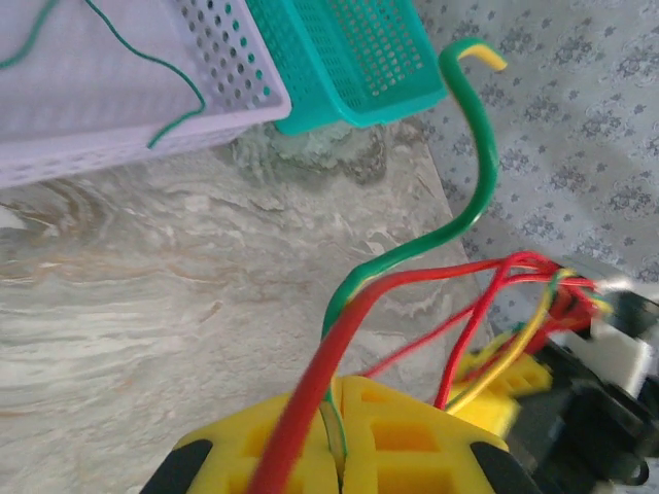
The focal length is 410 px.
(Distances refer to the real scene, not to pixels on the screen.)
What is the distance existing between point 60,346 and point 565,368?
308 millimetres

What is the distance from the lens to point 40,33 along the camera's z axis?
0.284m

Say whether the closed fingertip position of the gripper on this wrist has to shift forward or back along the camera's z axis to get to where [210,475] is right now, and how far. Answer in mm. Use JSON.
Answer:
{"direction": "back", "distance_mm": 38}

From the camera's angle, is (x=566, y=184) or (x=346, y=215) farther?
(x=566, y=184)

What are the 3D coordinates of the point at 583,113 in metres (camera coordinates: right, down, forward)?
(0.367, -0.198, 0.589)

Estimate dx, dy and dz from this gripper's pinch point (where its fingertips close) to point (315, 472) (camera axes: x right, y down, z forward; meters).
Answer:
(-0.004, -0.004, -0.037)

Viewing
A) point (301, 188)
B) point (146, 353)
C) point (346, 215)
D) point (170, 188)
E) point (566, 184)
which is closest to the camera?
point (146, 353)

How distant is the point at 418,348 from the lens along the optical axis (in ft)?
1.647

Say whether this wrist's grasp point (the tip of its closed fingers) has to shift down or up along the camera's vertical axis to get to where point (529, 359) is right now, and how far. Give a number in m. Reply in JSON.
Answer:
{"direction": "down", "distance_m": 0.034}

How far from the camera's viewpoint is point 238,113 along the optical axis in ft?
0.945

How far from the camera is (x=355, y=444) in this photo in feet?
0.206

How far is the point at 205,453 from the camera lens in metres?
0.060

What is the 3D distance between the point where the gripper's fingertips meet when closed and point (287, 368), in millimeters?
279

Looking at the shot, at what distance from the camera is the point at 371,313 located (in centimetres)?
45.8

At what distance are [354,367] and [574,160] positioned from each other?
18.47 inches

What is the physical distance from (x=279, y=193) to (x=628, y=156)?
0.502 m

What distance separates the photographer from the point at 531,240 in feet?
2.190

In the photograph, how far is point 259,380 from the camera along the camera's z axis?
336mm

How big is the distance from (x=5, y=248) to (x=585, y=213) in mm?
691

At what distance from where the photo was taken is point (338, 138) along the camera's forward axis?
19.85 inches

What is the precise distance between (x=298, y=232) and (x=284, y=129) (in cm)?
11.0

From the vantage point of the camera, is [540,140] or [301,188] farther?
[540,140]

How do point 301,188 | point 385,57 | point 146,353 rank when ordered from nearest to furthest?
1. point 146,353
2. point 301,188
3. point 385,57

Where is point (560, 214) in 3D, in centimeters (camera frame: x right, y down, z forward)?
(35.7, -5.2, 63.3)

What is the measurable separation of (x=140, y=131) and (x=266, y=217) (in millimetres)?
168

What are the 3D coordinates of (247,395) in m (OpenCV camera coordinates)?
(-0.070, 0.119, 0.324)

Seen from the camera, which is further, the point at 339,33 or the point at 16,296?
the point at 339,33
